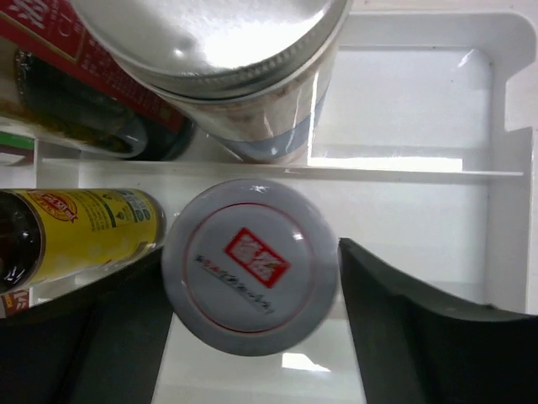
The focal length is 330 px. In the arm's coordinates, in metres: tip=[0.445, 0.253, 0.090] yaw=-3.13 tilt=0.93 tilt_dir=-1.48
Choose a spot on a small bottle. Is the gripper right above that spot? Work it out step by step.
Small bottle: at (85, 232)
Where the gripper would land: (259, 247)
Offset right in the picture: about -0.070 m
Offset up in the picture: about 0.008 m
Picture right, in the arm's axes = (cos(yaw), sin(yaw)) = (cos(-3.13), sin(-3.13)) = (-1.000, -0.012)
Picture up, in the arm's axes = (-sin(yaw), cos(yaw)) = (0.012, -1.000)
Move = offset right * picture right + offset up * picture up = -0.070 * (-1.000, -0.012) + 0.008 * (0.012, -1.000) = (0.070, -0.007) m
Target = tip + move = (0.445, 0.253) + (0.070, -0.007) = (0.515, 0.246) m
Length of the move = sqrt(0.070^2 + (-0.007)^2) = 0.070 m
Lined up (within 0.02 m)? 0.070 >= 0.02, so no
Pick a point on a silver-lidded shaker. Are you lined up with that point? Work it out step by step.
Silver-lidded shaker: at (227, 50)
Where the gripper would land: (259, 247)
Offset right in the picture: about 0.007 m (measured in the arm's xy plane; from this camera angle, the point appears left of the landing spot)
Offset up in the picture: about 0.042 m
Picture right, in the arm's axes = (cos(yaw), sin(yaw)) = (cos(-3.13), sin(-3.13)) = (-1.000, -0.012)
Picture up, in the arm's axes = (-sin(yaw), cos(yaw)) = (0.012, -1.000)
Move = offset right * picture right + offset up * picture up = 0.007 * (-1.000, -0.012) + 0.042 * (0.012, -1.000) = (-0.006, -0.042) m
Target = tip + move = (0.445, 0.253) + (-0.006, -0.042) = (0.439, 0.211) m
Length of the move = sqrt((-0.006)^2 + (-0.042)^2) = 0.042 m
Lined up (within 0.02 m)? 0.042 >= 0.02, so no
